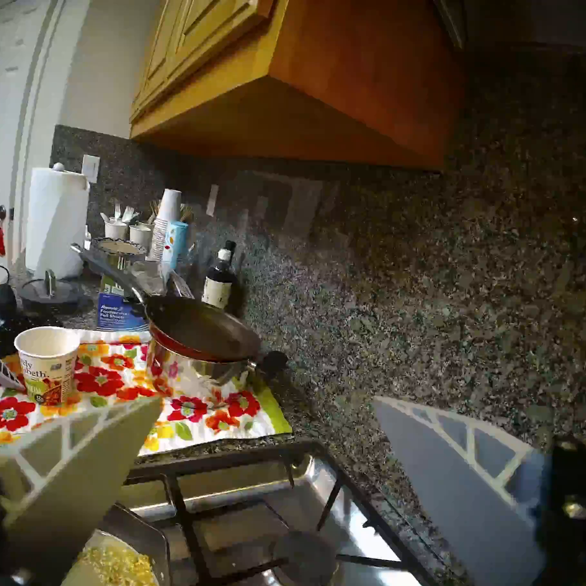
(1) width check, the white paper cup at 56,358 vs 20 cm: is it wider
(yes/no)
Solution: no
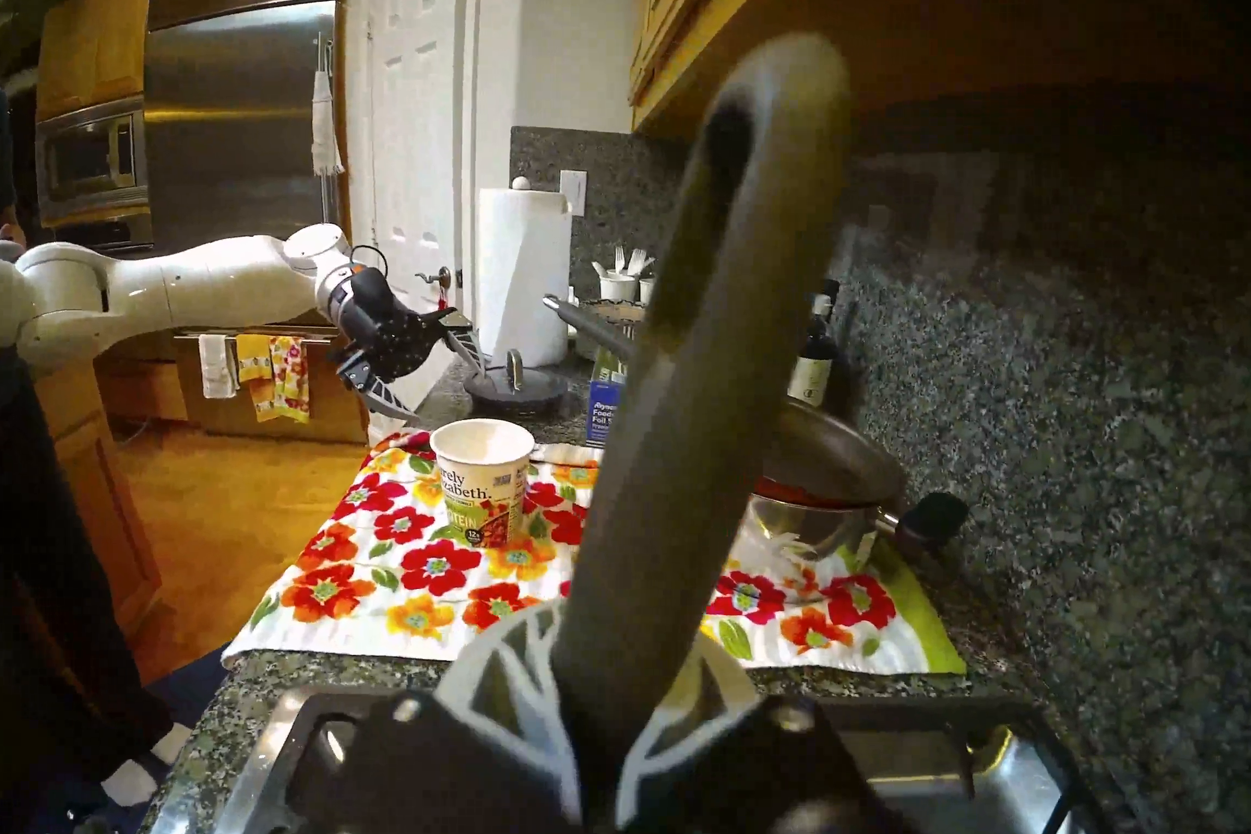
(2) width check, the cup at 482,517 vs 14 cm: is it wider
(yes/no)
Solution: no
